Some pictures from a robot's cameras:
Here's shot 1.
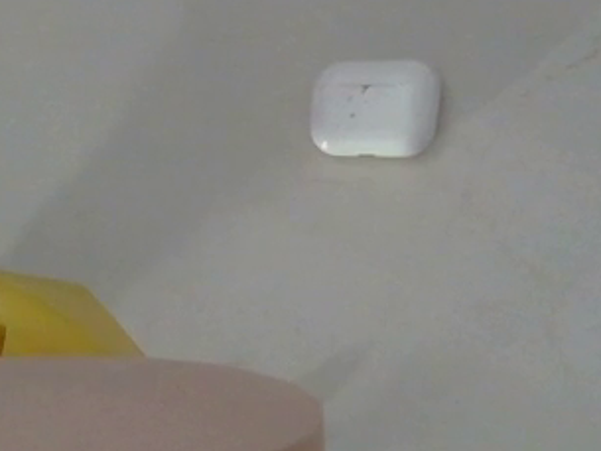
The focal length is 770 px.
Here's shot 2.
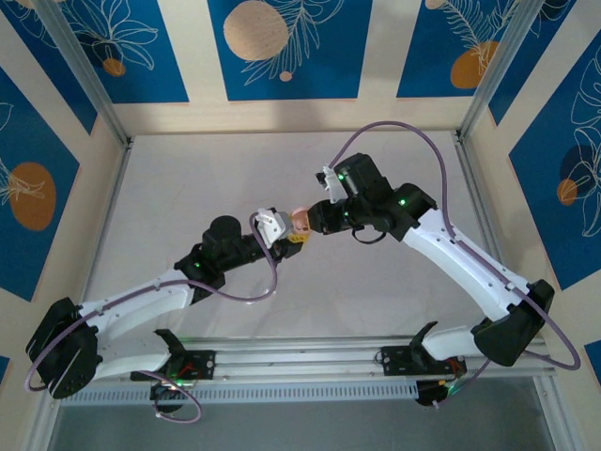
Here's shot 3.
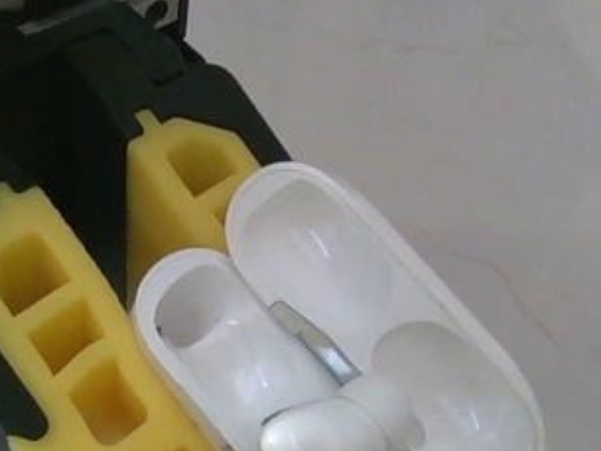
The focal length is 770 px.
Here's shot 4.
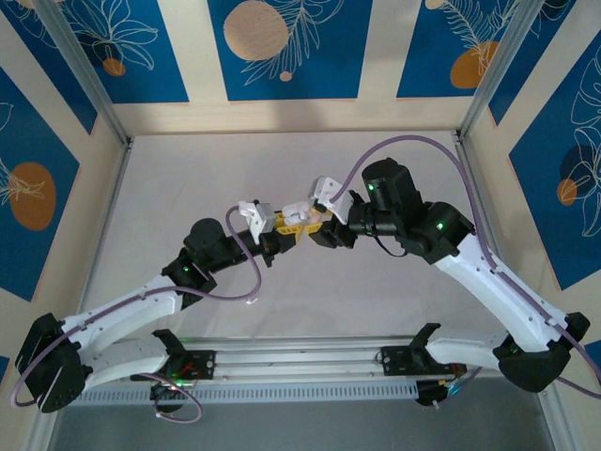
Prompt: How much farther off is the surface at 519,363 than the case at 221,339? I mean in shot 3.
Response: About 38.3 cm.

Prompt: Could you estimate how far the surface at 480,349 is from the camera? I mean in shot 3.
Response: About 11.3 cm.

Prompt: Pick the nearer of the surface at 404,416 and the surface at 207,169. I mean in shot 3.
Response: The surface at 404,416.

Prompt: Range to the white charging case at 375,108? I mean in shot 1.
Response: About 35.3 cm.

